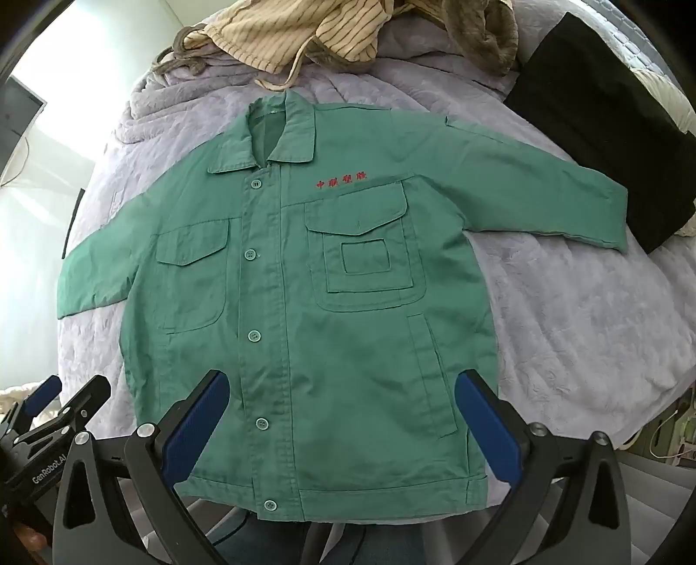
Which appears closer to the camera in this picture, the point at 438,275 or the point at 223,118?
the point at 438,275

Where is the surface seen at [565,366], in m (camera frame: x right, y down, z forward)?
(0.278, 0.092, 0.240)

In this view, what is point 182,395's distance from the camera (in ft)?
0.951

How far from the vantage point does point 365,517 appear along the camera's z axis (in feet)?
0.716

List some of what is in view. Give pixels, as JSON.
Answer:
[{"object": "black folded cloth", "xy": [609, 144]}]

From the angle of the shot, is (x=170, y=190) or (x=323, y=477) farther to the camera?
(x=170, y=190)

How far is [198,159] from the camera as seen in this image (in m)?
0.385

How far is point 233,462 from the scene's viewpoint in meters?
0.255

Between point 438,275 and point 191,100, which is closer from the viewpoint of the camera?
point 438,275

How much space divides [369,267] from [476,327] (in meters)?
0.137

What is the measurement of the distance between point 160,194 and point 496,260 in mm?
544

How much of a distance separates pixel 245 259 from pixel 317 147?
0.630 feet

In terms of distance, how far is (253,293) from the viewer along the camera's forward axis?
0.304m

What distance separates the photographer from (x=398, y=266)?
0.294 metres

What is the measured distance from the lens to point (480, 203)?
296 millimetres

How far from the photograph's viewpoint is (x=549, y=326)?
0.255 meters

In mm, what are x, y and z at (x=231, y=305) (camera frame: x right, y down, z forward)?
(-137, 15, 308)

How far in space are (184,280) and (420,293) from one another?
30.7 cm
